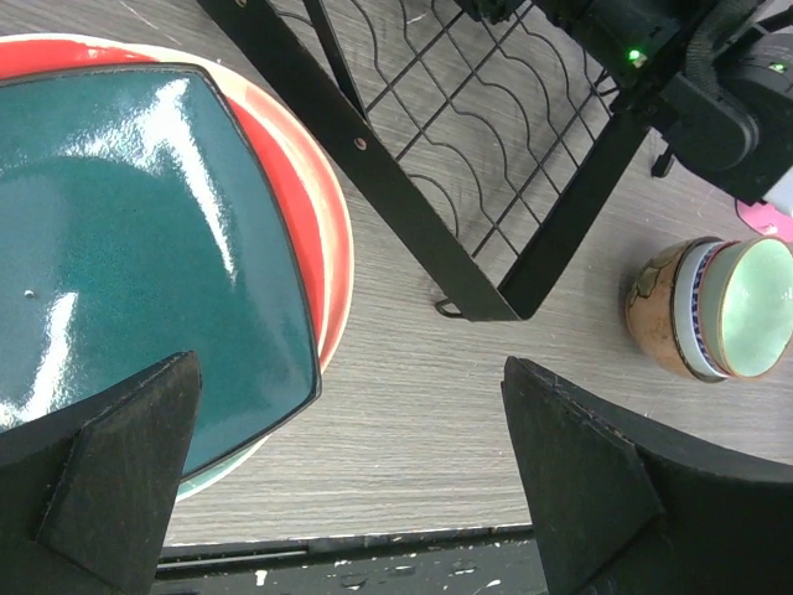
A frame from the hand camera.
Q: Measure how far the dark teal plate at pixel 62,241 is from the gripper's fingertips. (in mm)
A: 154
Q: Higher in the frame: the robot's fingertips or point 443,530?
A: The robot's fingertips
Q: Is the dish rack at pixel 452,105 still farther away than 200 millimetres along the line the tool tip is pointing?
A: Yes
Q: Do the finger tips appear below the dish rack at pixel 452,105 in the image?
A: Yes
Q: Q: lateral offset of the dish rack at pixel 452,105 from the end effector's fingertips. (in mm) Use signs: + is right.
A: +71
